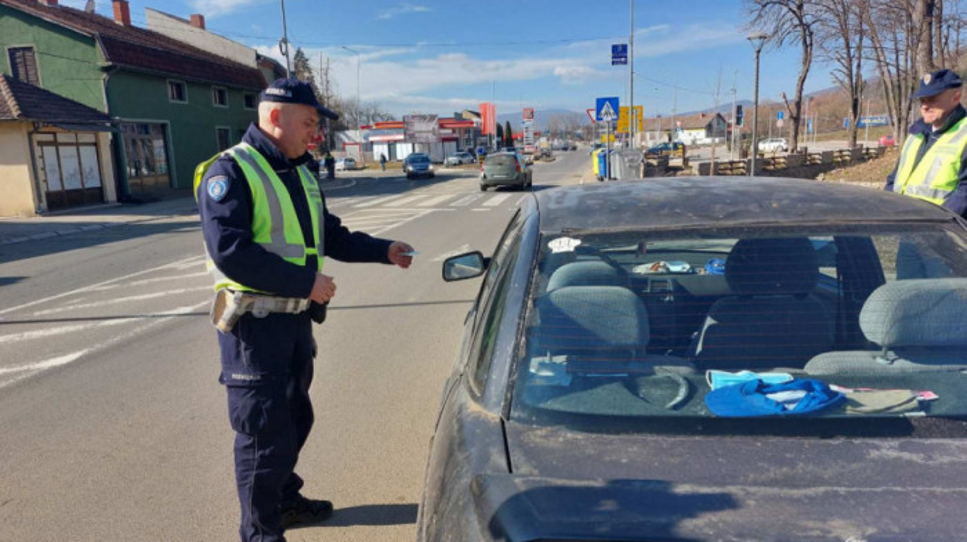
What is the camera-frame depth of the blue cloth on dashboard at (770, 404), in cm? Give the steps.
Edges: (704, 402), (844, 395)
True span across the view ≈ 37.3 cm
Apparent span = √((844 − 704)² + (402 − 395)²) = 140 px
Focal length ≈ 680 px
Depth = focal length × true span / apparent span = 680 × 37.3 / 140 = 181.2 cm
